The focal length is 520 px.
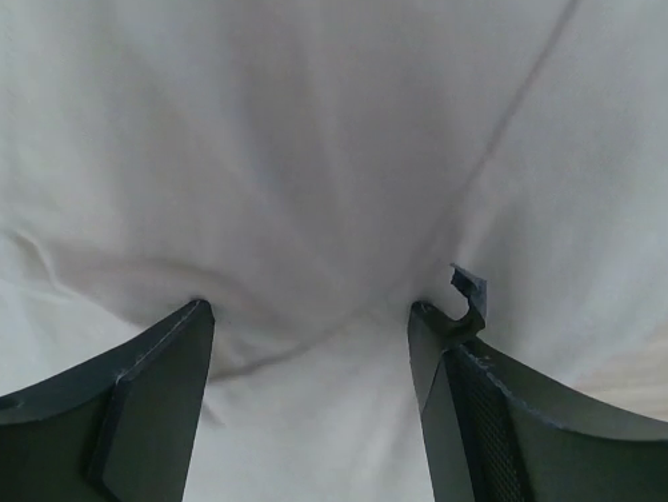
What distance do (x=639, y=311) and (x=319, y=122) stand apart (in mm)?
102

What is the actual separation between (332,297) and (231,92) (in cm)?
6.3

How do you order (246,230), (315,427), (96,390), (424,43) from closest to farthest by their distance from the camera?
(96,390), (424,43), (246,230), (315,427)

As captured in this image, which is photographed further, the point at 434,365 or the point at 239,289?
the point at 239,289

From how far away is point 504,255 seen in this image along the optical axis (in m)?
0.143

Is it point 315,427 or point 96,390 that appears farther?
point 315,427

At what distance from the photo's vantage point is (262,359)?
16.3 cm

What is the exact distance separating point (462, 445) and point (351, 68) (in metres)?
0.089

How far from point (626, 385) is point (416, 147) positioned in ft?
0.311

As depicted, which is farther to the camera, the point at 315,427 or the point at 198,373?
the point at 315,427

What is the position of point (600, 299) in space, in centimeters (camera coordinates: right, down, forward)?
(7.4, 1.3, 14.5)

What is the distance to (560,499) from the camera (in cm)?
6.1

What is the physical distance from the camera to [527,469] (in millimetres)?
71

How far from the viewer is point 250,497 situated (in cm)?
18.5

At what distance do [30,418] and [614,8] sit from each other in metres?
0.139

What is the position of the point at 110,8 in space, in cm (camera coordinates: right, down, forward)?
(-5.6, -6.1, 12.9)

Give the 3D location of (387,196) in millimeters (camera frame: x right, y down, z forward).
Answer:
(14, -14, 140)

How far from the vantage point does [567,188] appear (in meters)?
0.135

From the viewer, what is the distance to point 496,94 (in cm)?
12.8

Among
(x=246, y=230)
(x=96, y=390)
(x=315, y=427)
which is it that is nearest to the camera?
(x=96, y=390)

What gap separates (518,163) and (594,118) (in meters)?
0.020

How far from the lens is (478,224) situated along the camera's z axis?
0.141m

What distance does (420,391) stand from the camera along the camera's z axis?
145mm
